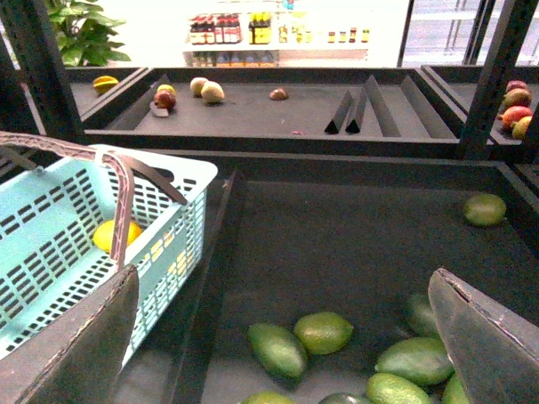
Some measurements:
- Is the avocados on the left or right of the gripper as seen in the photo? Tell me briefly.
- That's right.
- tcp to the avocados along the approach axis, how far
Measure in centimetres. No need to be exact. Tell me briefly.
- Roughly 27 cm ahead of the tips.
